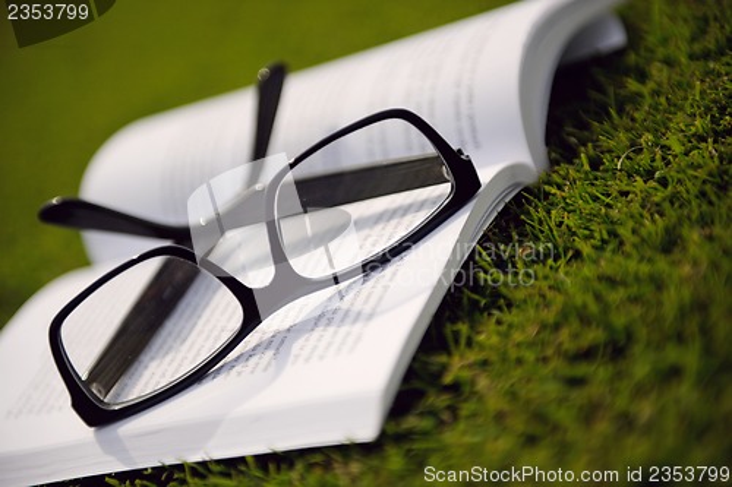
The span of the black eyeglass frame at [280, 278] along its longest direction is 5.1 in.
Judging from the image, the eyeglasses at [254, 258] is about 5.3 in long.
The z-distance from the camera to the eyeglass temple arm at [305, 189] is 13.4 in.
